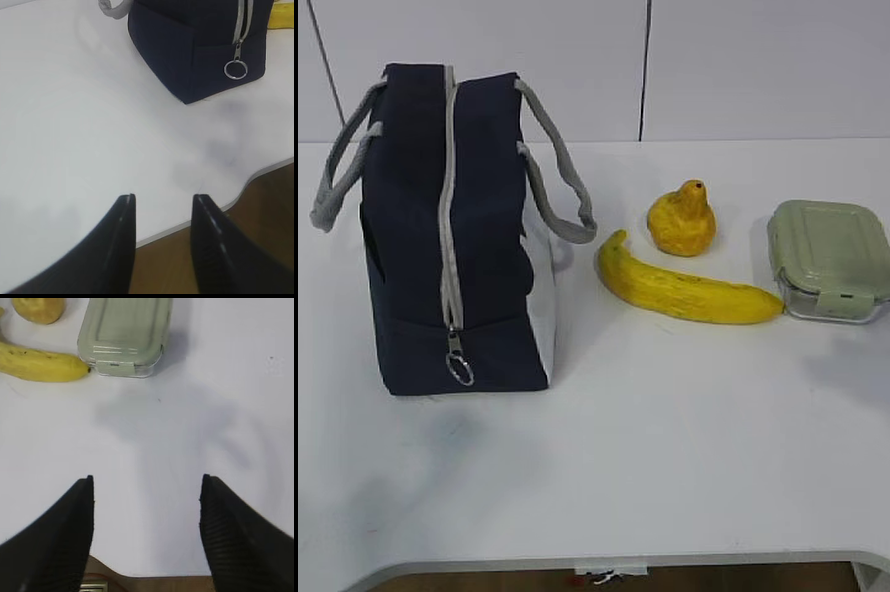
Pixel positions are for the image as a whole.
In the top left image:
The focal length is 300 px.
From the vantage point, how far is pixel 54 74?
506mm

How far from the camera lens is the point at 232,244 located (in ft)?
0.267

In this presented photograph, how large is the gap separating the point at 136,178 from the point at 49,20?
1.349ft

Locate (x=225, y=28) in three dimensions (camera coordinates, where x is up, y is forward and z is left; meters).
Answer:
(0.142, 0.354, -0.093)

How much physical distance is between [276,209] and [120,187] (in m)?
0.875

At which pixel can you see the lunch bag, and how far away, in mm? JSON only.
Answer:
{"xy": [197, 43], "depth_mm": 367}

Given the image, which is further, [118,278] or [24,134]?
[24,134]

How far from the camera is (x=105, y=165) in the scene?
0.391 m

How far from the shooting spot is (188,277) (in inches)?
37.98

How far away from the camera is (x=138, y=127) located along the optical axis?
1.390 ft

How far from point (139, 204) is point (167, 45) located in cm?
21.4

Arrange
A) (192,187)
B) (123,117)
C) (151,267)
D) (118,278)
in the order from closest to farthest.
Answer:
(118,278) < (192,187) < (123,117) < (151,267)

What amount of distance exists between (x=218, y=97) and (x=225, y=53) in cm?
7.9

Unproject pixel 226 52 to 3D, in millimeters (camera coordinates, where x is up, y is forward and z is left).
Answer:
(121, 380, -102)

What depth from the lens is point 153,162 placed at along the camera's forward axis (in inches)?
15.25

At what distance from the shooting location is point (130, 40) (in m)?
0.544

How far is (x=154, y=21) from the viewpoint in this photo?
0.399 metres

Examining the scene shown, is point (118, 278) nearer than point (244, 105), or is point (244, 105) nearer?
point (118, 278)
